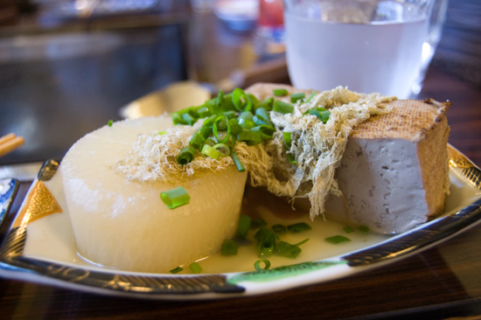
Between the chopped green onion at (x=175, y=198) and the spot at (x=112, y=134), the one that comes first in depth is the chopped green onion at (x=175, y=198).
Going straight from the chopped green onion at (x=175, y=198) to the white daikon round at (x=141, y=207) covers 12 mm.
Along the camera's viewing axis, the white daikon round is 196 mm out.
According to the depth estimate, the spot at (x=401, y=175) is 207 mm from the camera.
